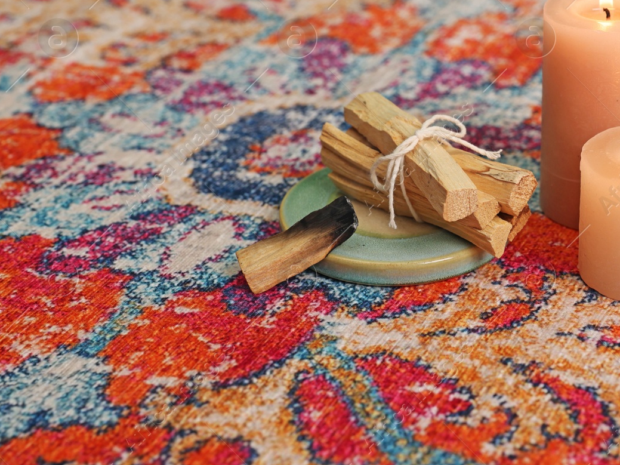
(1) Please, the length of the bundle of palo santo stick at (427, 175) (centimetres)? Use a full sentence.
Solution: The span of the bundle of palo santo stick at (427, 175) along its longest direction is 10.0 centimeters.
